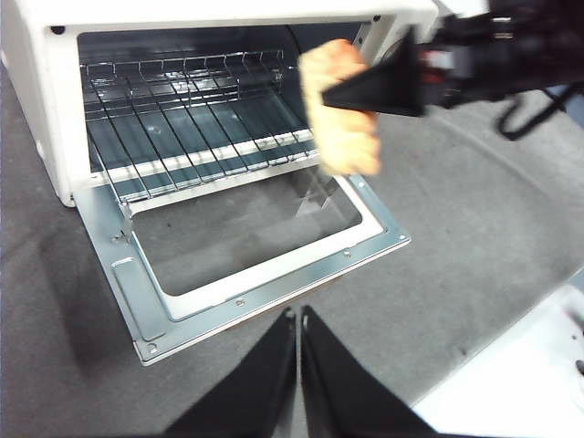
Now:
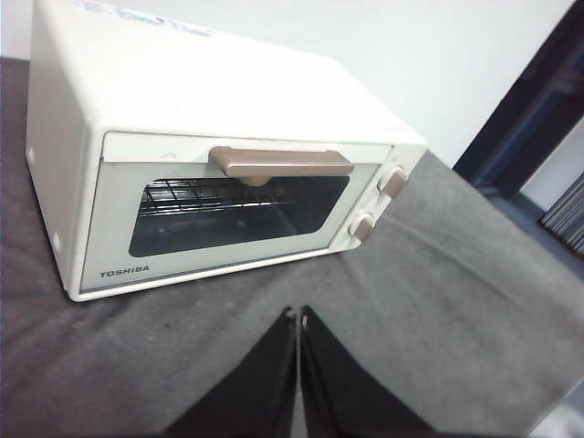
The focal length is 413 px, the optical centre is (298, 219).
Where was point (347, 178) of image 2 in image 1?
hidden
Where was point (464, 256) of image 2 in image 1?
[484, 138]
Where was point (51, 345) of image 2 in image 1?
[56, 249]
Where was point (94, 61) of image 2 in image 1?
out of view
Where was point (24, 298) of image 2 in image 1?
[24, 206]
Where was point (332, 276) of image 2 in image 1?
hidden
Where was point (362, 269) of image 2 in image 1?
hidden
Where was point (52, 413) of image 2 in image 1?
[64, 311]
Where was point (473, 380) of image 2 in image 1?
[477, 264]
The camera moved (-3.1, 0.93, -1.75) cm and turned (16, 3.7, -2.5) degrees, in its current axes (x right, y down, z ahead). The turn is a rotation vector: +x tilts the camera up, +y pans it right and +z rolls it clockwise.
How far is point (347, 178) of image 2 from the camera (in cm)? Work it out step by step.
Same point in image 1: hidden, so can't triangulate
Estimated depth ≈ 44.5 cm
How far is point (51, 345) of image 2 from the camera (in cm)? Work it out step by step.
Same point in image 1: (56, 249)
Lens distortion: small
Without the rotation = (56, 249) rotated by (-16, -3.7, 2.5) degrees = (-1, 362)
Disparity in x = -1 - 51 = -52 px
Pixels from centre = -1 - 298 = -299 px
Depth = (focal length · move right - pixels from centre · move ahead) / disparity = (413 · (-3.1) - (-299) · (-1.75)) / (-52) = (-1280.3 - 523.25) / (-52) = -1803.55 / (-52) = 34.7 cm
